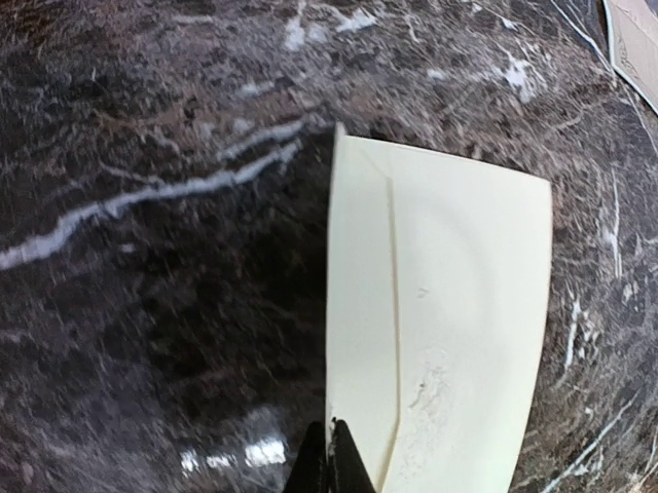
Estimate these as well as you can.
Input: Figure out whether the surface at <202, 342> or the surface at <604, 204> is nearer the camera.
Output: the surface at <202, 342>
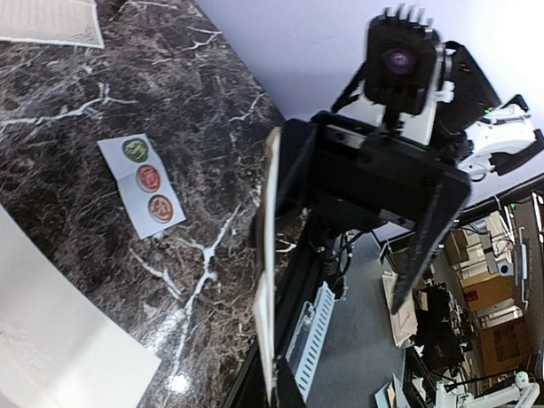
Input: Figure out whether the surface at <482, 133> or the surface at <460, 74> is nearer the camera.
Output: the surface at <460, 74>
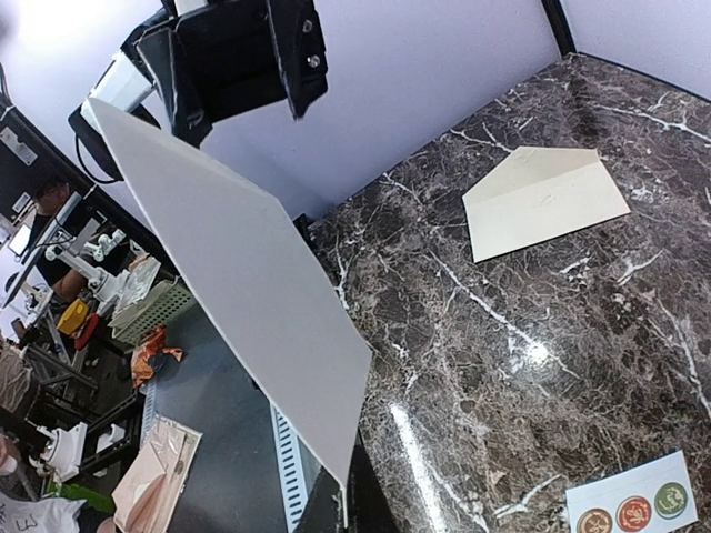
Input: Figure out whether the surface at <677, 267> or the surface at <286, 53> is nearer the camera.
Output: the surface at <286, 53>
